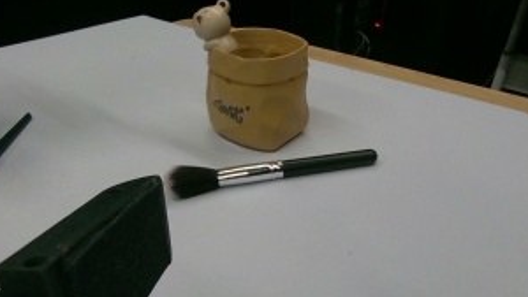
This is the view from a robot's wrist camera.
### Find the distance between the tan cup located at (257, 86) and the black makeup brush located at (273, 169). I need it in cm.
6.0 cm

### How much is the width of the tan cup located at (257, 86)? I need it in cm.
7.7 cm

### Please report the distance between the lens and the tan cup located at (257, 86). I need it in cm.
27.2 cm

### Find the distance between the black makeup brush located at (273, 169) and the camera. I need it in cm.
27.0 cm

